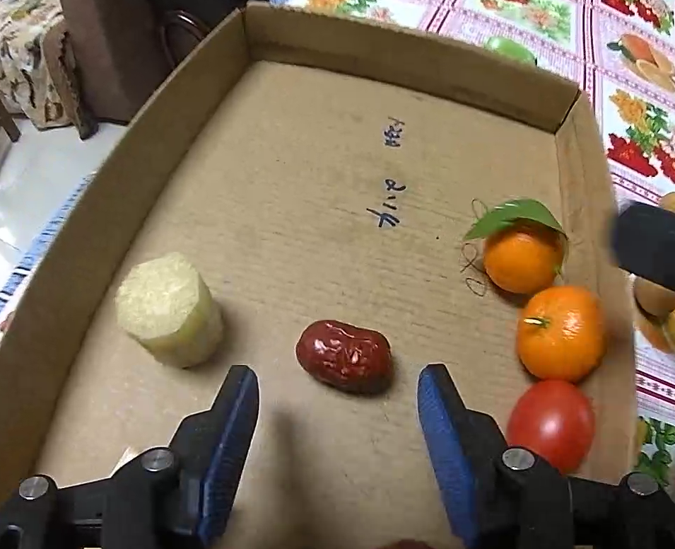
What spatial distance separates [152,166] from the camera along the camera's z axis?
183 mm

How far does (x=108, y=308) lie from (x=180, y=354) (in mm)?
49

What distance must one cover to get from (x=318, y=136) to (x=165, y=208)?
8.4 centimetres

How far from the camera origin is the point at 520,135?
0.738 ft

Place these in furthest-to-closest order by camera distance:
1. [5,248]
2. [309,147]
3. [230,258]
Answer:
[5,248]
[309,147]
[230,258]

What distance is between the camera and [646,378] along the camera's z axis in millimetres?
159

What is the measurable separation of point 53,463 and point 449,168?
0.220 m

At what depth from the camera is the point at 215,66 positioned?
0.691ft

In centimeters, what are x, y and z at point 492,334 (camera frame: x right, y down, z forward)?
(6.1, 2.4, 16.3)

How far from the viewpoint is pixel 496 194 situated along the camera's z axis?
19.9cm

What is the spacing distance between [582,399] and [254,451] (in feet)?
0.371

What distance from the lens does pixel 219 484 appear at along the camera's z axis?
0.078 metres

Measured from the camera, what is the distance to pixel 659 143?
0.772 feet

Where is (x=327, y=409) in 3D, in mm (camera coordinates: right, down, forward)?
(-3, 47, 146)

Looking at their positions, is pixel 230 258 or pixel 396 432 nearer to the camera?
pixel 396 432

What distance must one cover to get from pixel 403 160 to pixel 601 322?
11.9cm

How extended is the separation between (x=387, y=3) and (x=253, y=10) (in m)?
0.132

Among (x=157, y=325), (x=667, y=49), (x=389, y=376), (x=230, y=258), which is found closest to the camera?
(x=157, y=325)

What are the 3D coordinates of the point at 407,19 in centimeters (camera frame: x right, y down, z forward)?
(5.3, -19.0, 28.4)

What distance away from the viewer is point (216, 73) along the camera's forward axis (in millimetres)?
213

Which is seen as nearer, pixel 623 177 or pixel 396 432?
pixel 396 432

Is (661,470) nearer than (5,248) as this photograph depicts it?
Yes

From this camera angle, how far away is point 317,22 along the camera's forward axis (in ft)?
0.710
